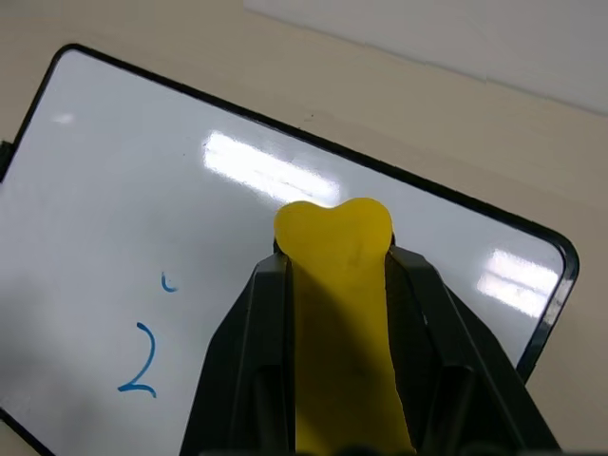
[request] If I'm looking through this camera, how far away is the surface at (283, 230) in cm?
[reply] It's about 9.6 cm away.
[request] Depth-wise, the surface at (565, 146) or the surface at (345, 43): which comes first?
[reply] That's the surface at (565, 146).
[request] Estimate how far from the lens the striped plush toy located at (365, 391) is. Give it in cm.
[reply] I can't see the striped plush toy here.
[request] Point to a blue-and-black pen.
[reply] I can't spot any blue-and-black pen.
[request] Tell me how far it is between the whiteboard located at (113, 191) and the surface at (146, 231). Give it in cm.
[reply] The distance is about 3.0 cm.
